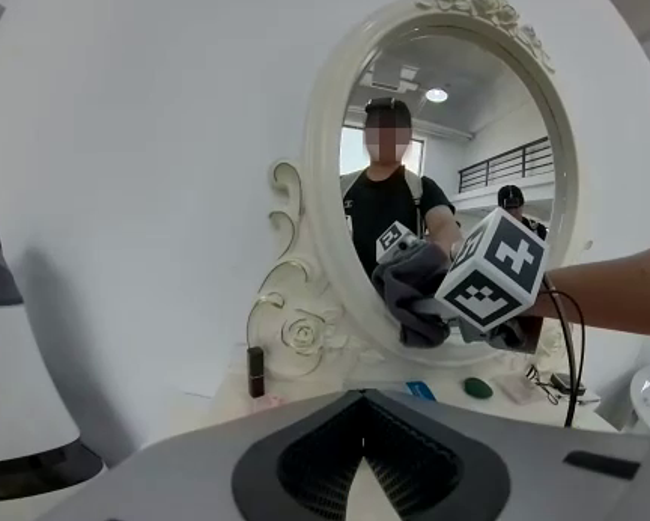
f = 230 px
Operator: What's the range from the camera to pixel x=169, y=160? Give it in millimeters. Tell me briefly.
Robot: The depth is 301 millimeters.
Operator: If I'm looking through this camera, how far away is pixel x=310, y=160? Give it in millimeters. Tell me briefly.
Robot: Around 287 millimeters.
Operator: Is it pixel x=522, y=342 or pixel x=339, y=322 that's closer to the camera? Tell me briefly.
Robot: Pixel x=522, y=342 is closer to the camera.
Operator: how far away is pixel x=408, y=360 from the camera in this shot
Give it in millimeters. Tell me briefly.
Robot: I'd say 327 millimeters.
